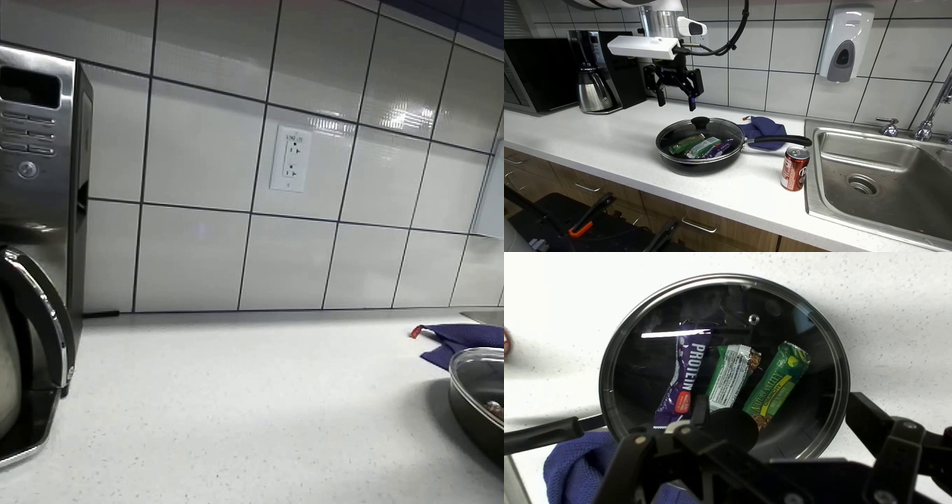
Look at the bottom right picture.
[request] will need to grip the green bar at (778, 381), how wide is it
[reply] ~4.0 cm
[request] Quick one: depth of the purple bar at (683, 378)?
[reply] ~30.7 cm
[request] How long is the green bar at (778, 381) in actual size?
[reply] ~10.4 cm
